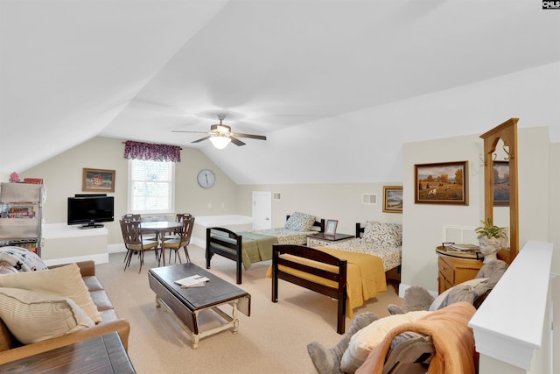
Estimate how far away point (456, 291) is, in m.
1.63
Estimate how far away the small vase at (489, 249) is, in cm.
223.4
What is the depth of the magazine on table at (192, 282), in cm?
285.4
